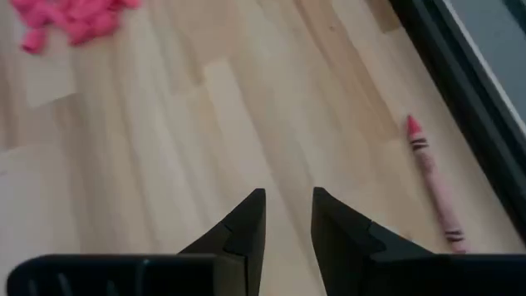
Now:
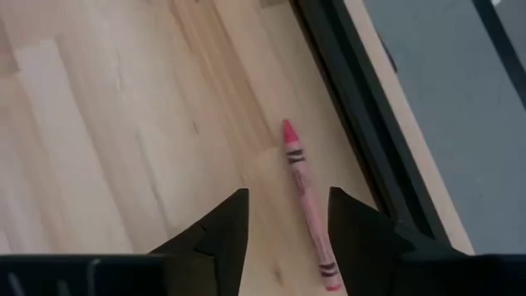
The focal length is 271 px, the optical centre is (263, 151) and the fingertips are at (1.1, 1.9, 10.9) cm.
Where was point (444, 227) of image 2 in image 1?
out of view
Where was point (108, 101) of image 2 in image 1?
[268, 104]
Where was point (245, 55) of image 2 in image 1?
[372, 69]
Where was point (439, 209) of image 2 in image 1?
out of view
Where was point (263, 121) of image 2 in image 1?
[389, 118]
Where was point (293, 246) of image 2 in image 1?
[422, 215]
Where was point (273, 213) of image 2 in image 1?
[403, 187]
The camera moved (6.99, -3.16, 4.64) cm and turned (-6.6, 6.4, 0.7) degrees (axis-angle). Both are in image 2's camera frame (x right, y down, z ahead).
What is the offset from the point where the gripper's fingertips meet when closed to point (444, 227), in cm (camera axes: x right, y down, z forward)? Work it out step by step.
In image 1: out of view, so can't triangulate
Depth ≈ 13.4 cm
Right of the camera ≈ 9.1 cm
Down from the camera ≈ 3.8 cm
Offset = (right, down, depth) − fingertips = (9.1, 3.8, 13.4) − (1.1, 1.9, 10.9) = (8.0, 1.9, 2.5) cm
Between the fingers? no
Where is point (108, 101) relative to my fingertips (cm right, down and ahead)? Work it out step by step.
In image 1: (268, 104)
Lens distortion: small
Without the rotation = (268, 104) rotated by (6.6, -6.4, -0.7) degrees = (237, 71)
Disparity in x = 237 − 108 = 129 px
Pixels from centre = 237 − 263 = -26 px
Depth = (focal length × move right − pixels from centre × move ahead) / disparity = (271 × 6.99 − (-26) × 4.64) / 129 = (1894.29 − (-120.64)) / 129 = 2014.93 / 129 = 15.6 cm
Right of the camera = (x − centre x) × depth / focal length = (108 − 263) × 15.6 / 271 = -8.9 cm
Down from the camera = (y − centre y) × depth / focal length = (101 − 151) × 15.6 / 271 = -2.9 cm
Offset = (right, down, depth) − fingertips = (-8.9, -2.9, 15.6) − (1.1, 1.9, 10.9) = (-10.0, -4.8, 4.7) cm
Between the fingers? no
